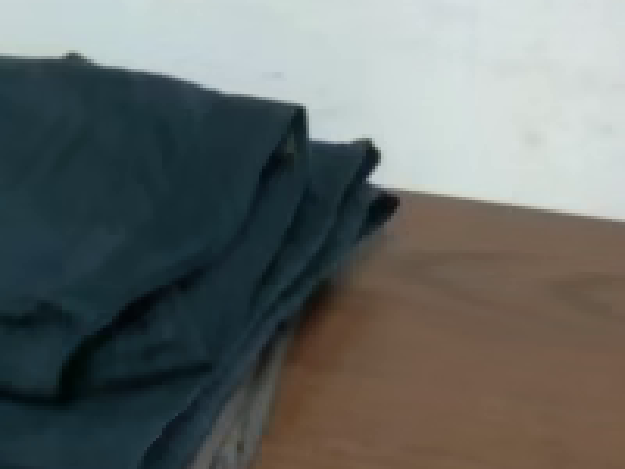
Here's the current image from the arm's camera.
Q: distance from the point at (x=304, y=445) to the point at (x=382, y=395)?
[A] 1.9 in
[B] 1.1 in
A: [A]
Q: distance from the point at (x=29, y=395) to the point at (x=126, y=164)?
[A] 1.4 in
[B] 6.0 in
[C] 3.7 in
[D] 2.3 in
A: [B]
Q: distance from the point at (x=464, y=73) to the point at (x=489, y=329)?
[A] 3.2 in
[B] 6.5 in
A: [B]
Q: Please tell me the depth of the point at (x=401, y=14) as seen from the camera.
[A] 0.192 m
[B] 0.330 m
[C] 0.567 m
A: [C]
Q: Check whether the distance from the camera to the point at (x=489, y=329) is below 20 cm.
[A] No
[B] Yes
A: [A]
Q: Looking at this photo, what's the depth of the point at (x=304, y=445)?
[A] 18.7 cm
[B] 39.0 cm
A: [B]
